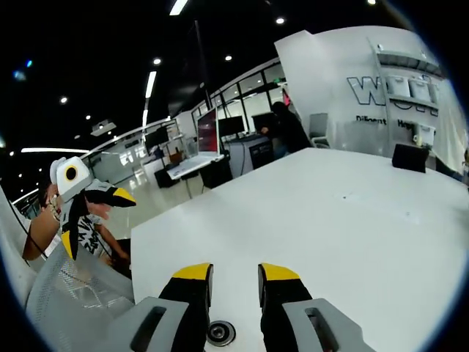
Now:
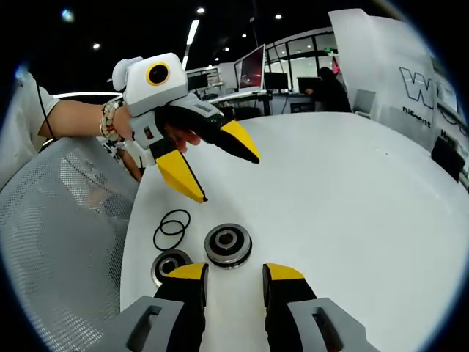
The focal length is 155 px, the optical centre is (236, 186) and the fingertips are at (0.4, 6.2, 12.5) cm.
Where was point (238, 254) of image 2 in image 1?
[227, 340]
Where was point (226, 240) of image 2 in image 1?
[217, 334]
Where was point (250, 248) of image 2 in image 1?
[234, 334]
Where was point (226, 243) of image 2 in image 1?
[218, 336]
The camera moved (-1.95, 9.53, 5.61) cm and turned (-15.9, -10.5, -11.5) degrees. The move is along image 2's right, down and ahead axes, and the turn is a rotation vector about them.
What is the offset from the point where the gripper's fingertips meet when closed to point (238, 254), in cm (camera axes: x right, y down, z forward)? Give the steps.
In image 1: (227, 340)
Lens distortion: too large to triangulate
Depth by eye ≈ 12.0 cm
Right of the camera ≈ 0.2 cm
Down from the camera ≈ 5.7 cm
Offset = (right, down, depth) - fingertips = (0.2, 5.7, 12.0) - (0.4, 6.2, 12.5) = (-0.2, -0.5, -0.5) cm
Between the fingers? yes
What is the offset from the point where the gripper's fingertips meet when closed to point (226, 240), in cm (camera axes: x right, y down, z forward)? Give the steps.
In image 1: (217, 334)
Lens distortion: too large to triangulate
Depth by eye ≈ 13.3 cm
Right of the camera ≈ -0.9 cm
Down from the camera ≈ 4.9 cm
Offset = (right, down, depth) - fingertips = (-0.9, 4.9, 13.3) - (0.4, 6.2, 12.5) = (-1.3, -1.3, 0.8) cm
Between the fingers? maybe
